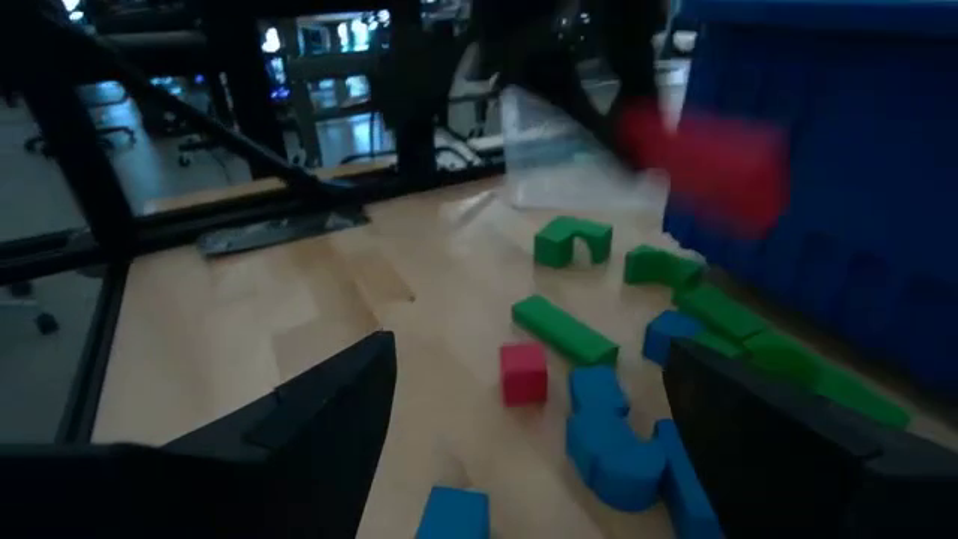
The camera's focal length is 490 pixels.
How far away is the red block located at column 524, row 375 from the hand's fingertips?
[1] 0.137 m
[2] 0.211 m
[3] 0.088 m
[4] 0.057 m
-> [2]
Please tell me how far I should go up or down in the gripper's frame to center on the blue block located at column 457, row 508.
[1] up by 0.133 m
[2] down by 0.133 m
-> [2]
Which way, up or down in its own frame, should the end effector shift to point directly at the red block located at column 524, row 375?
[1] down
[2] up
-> [1]
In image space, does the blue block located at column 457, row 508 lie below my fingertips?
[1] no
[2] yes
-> [2]
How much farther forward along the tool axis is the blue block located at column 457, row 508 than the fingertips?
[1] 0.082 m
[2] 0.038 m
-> [1]
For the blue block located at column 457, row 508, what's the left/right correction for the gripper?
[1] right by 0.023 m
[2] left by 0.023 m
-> [2]
